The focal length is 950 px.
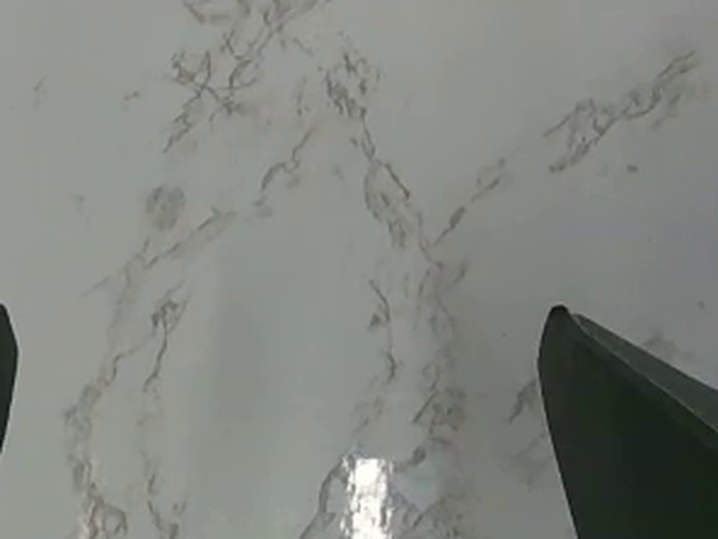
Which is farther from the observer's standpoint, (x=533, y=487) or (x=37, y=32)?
(x=37, y=32)

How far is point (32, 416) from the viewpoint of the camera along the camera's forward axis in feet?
0.872

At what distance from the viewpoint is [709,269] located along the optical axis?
20.7 cm

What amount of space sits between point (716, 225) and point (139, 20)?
0.173m

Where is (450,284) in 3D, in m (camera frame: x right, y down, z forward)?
(0.021, 0.003, 0.228)

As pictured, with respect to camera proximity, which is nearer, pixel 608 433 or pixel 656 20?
pixel 608 433

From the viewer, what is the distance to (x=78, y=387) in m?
0.261

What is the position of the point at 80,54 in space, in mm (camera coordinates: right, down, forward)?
(-87, -67, 285)

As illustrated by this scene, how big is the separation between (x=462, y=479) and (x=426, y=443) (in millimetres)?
11

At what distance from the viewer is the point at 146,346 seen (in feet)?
0.839

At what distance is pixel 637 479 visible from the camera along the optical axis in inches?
4.57

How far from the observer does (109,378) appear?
0.847 ft

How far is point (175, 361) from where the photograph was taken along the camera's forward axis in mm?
252

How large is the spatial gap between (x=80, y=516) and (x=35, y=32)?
0.499 feet

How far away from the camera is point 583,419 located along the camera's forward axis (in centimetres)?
13.6

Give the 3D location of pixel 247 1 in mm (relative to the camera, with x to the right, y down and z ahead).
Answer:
(-32, -77, 266)

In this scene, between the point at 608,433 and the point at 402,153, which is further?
the point at 402,153

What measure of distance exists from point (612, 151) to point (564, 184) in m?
0.013

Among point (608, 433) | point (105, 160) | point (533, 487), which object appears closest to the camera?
point (608, 433)

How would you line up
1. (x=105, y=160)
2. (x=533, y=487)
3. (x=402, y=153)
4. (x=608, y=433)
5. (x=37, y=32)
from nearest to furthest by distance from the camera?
(x=608, y=433) < (x=533, y=487) < (x=402, y=153) < (x=105, y=160) < (x=37, y=32)

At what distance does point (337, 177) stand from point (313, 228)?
0.015 metres

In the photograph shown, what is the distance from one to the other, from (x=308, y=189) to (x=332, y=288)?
0.091 feet

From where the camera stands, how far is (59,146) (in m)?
0.282
